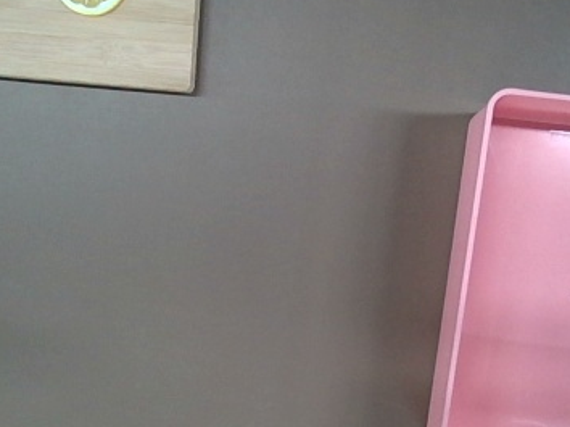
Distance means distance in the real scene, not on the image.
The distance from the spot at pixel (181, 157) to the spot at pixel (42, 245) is 0.149 m.
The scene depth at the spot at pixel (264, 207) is 0.546 m.
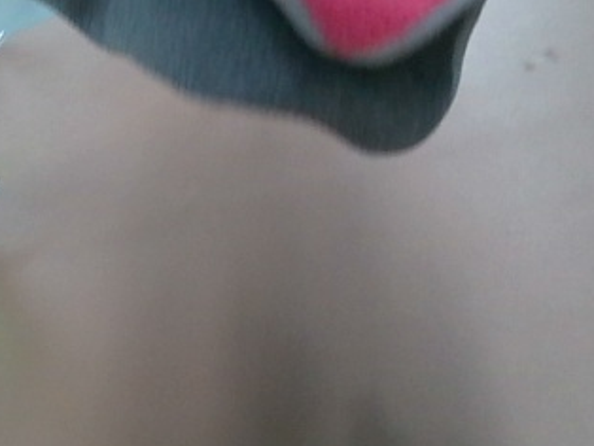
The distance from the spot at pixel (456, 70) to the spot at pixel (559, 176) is 0.384 m.
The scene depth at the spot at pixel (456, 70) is 0.224 m.
